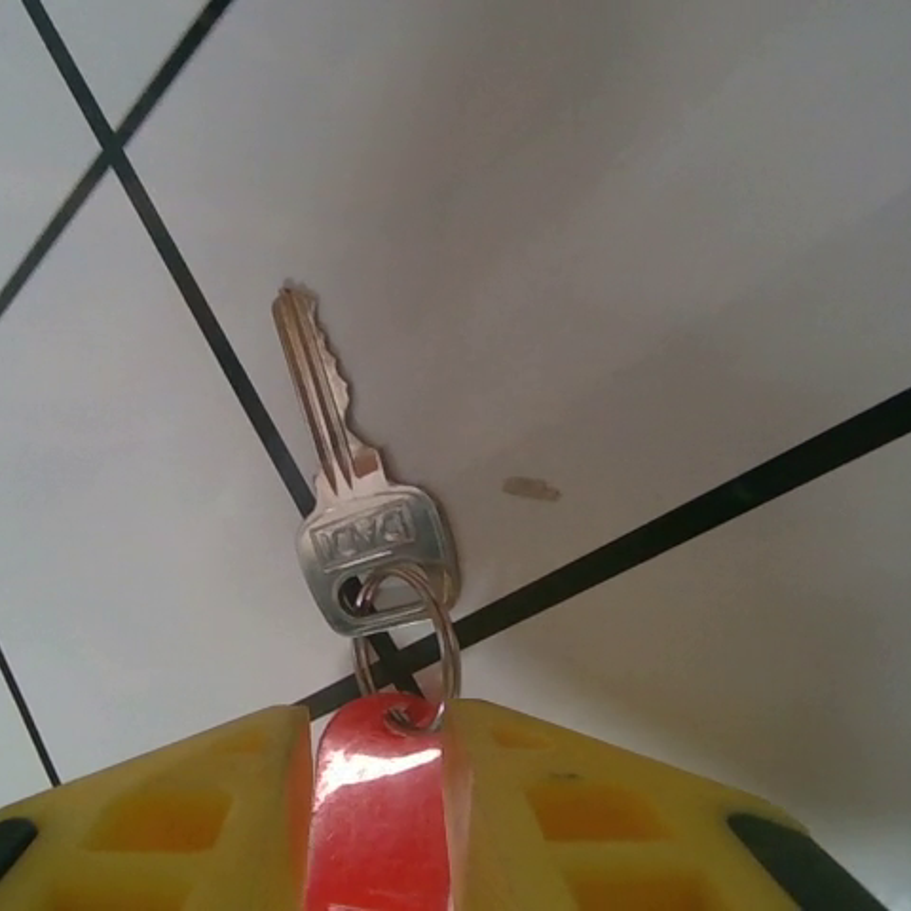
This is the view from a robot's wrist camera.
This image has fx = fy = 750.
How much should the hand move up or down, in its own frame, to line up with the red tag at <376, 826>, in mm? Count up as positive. -24
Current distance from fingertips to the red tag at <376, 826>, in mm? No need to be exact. 25
